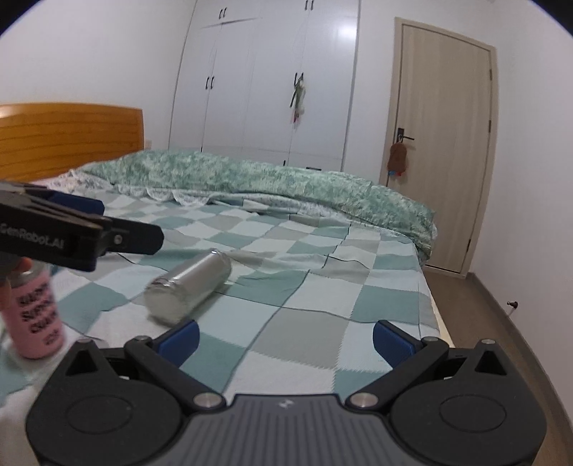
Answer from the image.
(1) Does the cup measure less than 100 millimetres from side to side? Yes or no?
Solution: Yes.
(2) Range to the cup?
Solution: Close to 317 millimetres.
